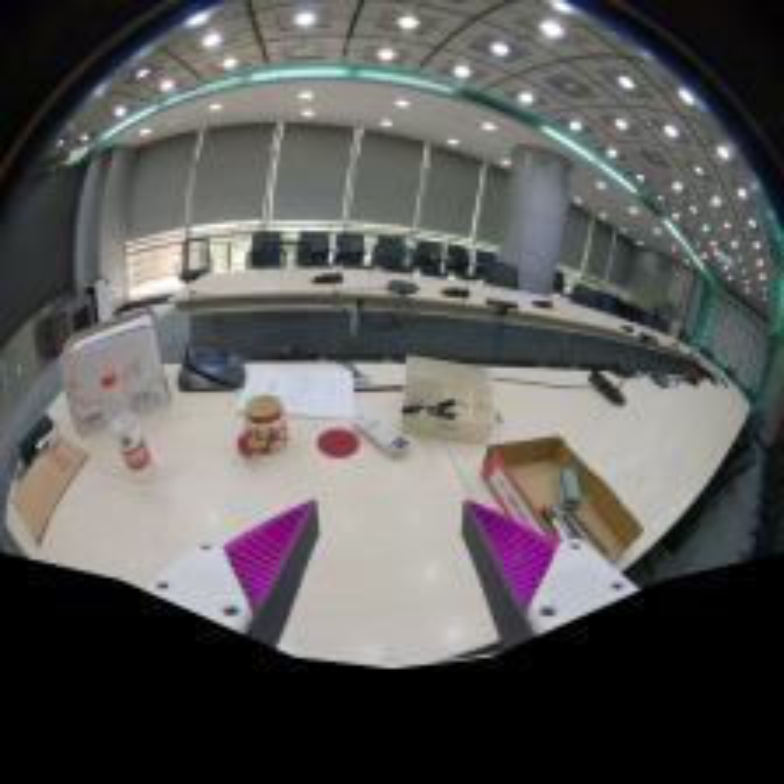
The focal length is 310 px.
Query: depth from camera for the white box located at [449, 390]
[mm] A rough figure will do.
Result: 740
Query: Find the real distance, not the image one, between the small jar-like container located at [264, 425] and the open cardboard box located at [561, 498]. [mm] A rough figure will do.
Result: 619
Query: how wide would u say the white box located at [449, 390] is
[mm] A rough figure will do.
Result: 226
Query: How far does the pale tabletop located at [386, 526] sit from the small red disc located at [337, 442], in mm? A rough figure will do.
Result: 226
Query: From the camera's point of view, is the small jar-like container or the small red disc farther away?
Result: small red disc
